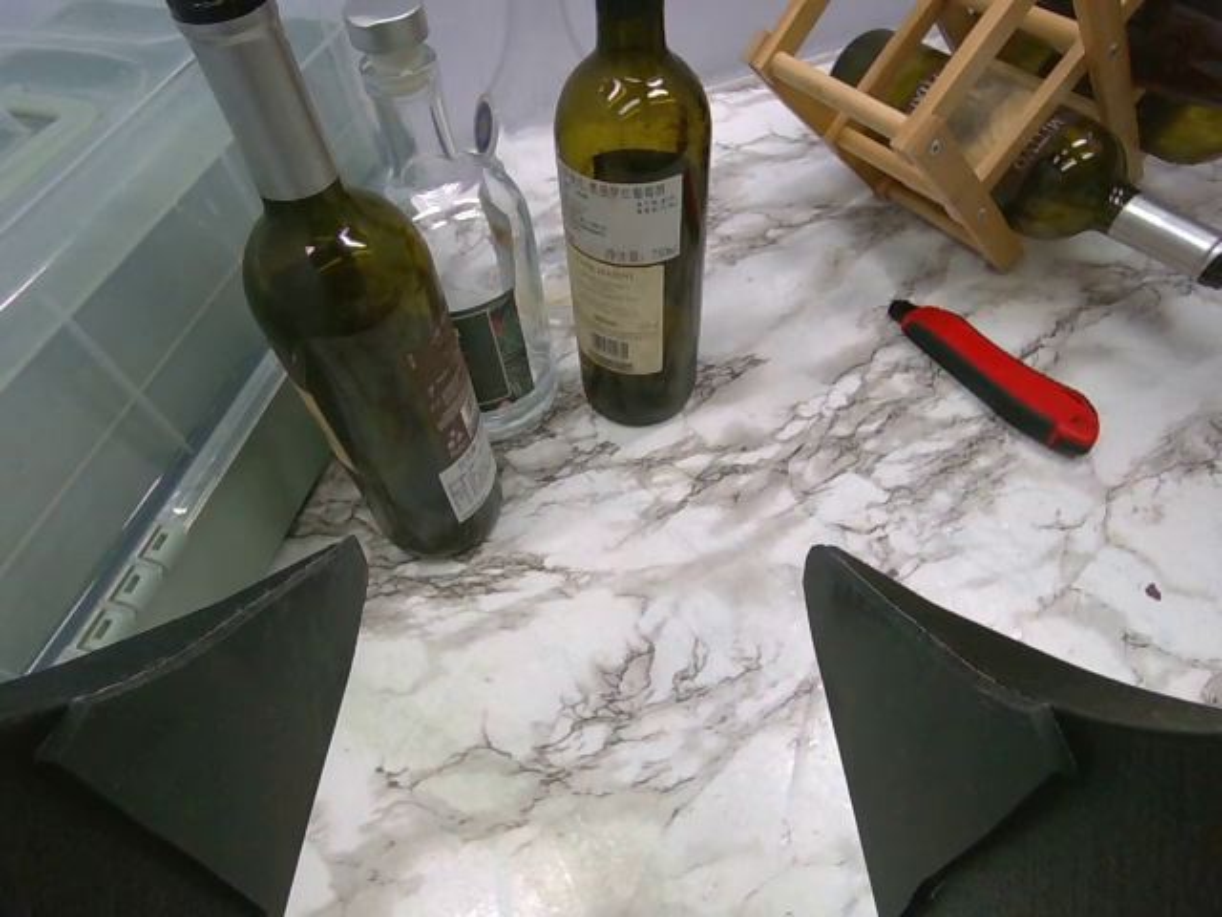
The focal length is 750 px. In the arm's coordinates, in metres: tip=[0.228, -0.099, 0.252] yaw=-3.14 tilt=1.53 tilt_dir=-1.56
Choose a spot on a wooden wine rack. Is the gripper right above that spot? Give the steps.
Wooden wine rack: at (923, 170)
Spot straight below the gripper: (626, 831)
Error right in the image ≈ 0.160 m
Error up in the image ≈ 0.281 m
Image right, in the arm's axes = (cos(yaw), sin(yaw)) = (cos(-3.14), sin(-3.14)) = (-1.000, -0.002)
Image up, in the arm's axes = (-sin(yaw), cos(yaw)) = (0.002, -1.000)
Move = error right * image right + error up * image up = 0.160 * (-1.000, -0.002) + 0.281 * (0.002, -1.000) = (-0.159, -0.281) m
Target = tip + move = (0.228, -0.099) + (-0.159, -0.281) = (0.069, -0.380) m
Length of the move = sqrt((-0.159)^2 + (-0.281)^2) = 0.323 m
Lined up (within 0.02 m)? 0.323 >= 0.02, so no
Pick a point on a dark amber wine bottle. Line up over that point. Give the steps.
Dark amber wine bottle: at (346, 297)
Spot straight below the gripper: (626, 831)
Error right in the image ≈ -0.097 m
Error up in the image ≈ 0.143 m
Image right, in the arm's axes = (cos(yaw), sin(yaw)) = (cos(-3.14), sin(-3.14)) = (-1.000, -0.002)
Image up, in the arm's axes = (-sin(yaw), cos(yaw)) = (0.002, -1.000)
Move = error right * image right + error up * image up = -0.097 * (-1.000, -0.002) + 0.143 * (0.002, -1.000) = (0.097, -0.143) m
Target = tip + move = (0.228, -0.099) + (0.097, -0.143) = (0.325, -0.242) m
Length of the move = sqrt(0.097^2 + (-0.143)^2) = 0.173 m
Lined up before the move (within 0.02 m)? 0.173 >= 0.02, so no
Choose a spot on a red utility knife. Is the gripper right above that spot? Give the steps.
Red utility knife: at (1037, 405)
Spot straight below the gripper: (626, 831)
Error right in the image ≈ 0.249 m
Error up in the image ≈ 0.227 m
Image right, in the arm's axes = (cos(yaw), sin(yaw)) = (cos(-3.14), sin(-3.14)) = (-1.000, -0.002)
Image up, in the arm's axes = (-sin(yaw), cos(yaw)) = (0.002, -1.000)
Move = error right * image right + error up * image up = 0.249 * (-1.000, -0.002) + 0.227 * (0.002, -1.000) = (-0.249, -0.227) m
Target = tip + move = (0.228, -0.099) + (-0.249, -0.227) = (-0.021, -0.326) m
Length of the move = sqrt((-0.249)^2 + (-0.227)^2) = 0.337 m
Lined up (within 0.02 m)? 0.337 >= 0.02, so no
